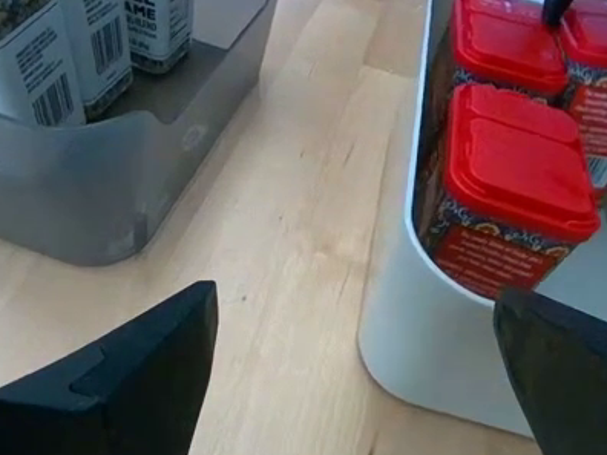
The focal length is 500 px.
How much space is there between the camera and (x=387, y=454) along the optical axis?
0.178m

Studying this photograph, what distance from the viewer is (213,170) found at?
0.249 m

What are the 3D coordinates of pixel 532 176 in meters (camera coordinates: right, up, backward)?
(0.068, 0.015, -0.147)

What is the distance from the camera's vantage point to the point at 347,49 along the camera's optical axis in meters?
0.343

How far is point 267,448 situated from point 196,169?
0.437 ft

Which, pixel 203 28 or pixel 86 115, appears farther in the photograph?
pixel 203 28

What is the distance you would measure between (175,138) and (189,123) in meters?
0.013

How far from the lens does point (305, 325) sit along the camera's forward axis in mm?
204

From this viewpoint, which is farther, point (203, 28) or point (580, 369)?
point (203, 28)

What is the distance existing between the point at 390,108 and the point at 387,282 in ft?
0.590

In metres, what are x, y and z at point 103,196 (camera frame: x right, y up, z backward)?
(-0.068, 0.010, -0.166)

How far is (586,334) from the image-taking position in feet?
0.256

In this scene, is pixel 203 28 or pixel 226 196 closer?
pixel 226 196

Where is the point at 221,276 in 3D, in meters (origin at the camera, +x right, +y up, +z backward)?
(-0.035, -0.021, -0.211)

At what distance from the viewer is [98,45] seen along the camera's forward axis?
22.8 centimetres

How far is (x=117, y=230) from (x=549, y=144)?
0.154 m

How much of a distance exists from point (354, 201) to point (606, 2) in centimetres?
15.0

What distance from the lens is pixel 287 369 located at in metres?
0.190

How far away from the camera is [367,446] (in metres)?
0.178

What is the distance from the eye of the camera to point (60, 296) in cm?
19.2

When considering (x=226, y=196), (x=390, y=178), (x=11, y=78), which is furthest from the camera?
(x=390, y=178)

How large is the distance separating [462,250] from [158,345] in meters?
0.109

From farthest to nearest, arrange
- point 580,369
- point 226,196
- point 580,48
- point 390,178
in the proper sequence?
point 390,178
point 226,196
point 580,48
point 580,369
